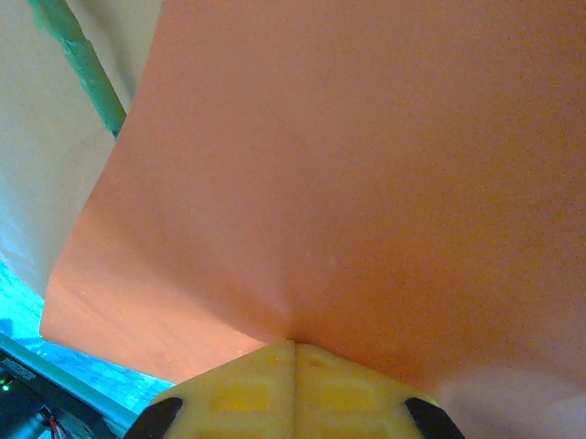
Of the spot at pixel 194,174 and the spot at pixel 41,271, which is a longer way from the camera?
[a] the spot at pixel 194,174
[b] the spot at pixel 41,271
Answer: [b] the spot at pixel 41,271
Depth to the spot at pixel 10,226, please.
[a] 0.15 m
[b] 0.08 m
Answer: [a] 0.15 m
Which would the camera see as farther away: the spot at pixel 171,229 or the spot at pixel 133,345?
[a] the spot at pixel 133,345
[b] the spot at pixel 171,229
Answer: [a] the spot at pixel 133,345
Distance of the spot at pixel 365,177 from the lens?
[a] 0.03 m
[b] 0.04 m
[c] 0.06 m
Answer: [c] 0.06 m
Let me know the depth of the spot at pixel 392,235.
[a] 0.31 m
[b] 0.06 m
[c] 0.18 m
[d] 0.11 m
Answer: [b] 0.06 m
Quick check: how far is the spot at pixel 133,345 from the spot at pixel 365,177?
[a] 0.23 m
[b] 0.43 m
[c] 0.12 m
Answer: [c] 0.12 m
Please estimate how far the spot at pixel 10,226 lies from the spot at pixel 194,174.
[a] 0.12 m
[b] 0.06 m
Answer: [a] 0.12 m
